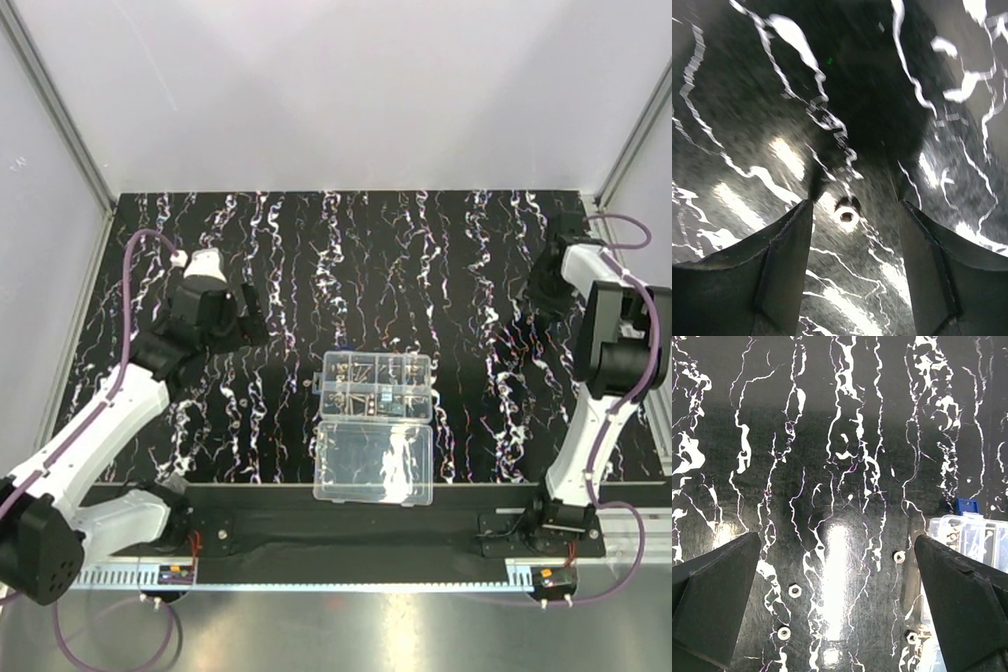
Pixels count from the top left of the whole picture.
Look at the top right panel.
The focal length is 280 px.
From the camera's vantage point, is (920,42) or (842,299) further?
(842,299)

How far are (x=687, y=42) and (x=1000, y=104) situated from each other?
0.14 m

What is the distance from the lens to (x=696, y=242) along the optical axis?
0.584 ft

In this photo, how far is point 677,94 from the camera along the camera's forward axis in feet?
0.44

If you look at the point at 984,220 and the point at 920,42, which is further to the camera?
the point at 984,220

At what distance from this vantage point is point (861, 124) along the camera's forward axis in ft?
0.44

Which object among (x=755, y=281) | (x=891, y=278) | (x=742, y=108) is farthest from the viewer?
(x=891, y=278)

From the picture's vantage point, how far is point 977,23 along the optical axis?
110 mm

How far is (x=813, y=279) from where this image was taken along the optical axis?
187 mm

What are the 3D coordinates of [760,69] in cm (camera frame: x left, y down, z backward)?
(3.6, -4.5, -12.6)

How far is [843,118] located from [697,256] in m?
0.14

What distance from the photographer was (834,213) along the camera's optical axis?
0.16 m

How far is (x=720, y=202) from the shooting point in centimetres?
16.2

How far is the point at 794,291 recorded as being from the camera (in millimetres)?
108

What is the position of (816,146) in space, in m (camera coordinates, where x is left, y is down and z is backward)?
(0.012, -0.011, -0.141)

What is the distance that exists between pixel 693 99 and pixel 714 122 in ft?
0.04

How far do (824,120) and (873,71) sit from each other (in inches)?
1.29
